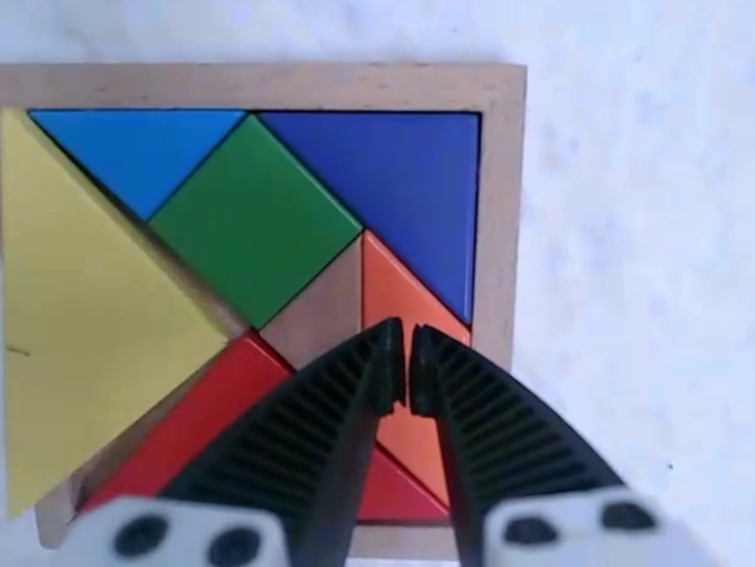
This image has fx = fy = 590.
A grasp on the green square requires a jaw opening of about 3.4 cm.
